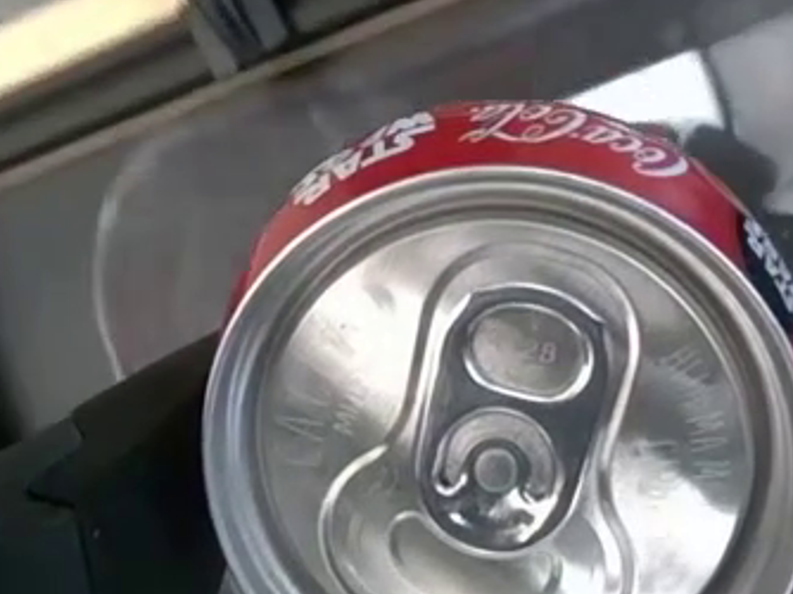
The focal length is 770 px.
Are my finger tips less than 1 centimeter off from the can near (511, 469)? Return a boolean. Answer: False
